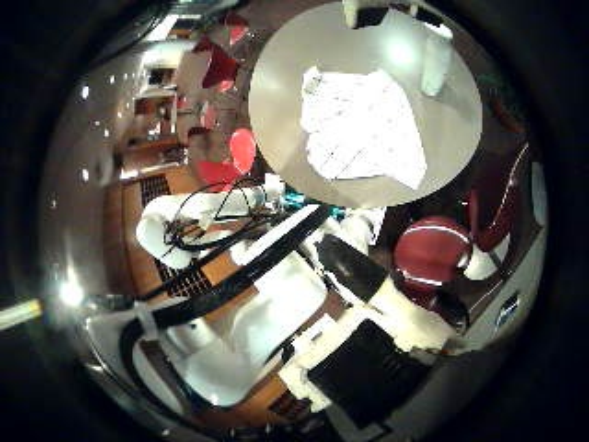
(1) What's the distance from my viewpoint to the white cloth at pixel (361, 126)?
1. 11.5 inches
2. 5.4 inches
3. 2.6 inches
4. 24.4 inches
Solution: 1
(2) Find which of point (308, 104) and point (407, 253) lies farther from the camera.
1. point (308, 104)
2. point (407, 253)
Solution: 2
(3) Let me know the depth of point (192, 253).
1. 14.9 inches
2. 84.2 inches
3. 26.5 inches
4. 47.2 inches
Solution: 1
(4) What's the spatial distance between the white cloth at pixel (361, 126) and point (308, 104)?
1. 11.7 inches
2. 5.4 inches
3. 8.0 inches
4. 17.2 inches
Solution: 3
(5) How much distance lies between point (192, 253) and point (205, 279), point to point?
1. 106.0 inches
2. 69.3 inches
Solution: 1
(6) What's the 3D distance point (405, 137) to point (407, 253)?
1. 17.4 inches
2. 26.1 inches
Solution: 2
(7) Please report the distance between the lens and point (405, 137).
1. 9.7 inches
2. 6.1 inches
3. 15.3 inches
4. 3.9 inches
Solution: 1
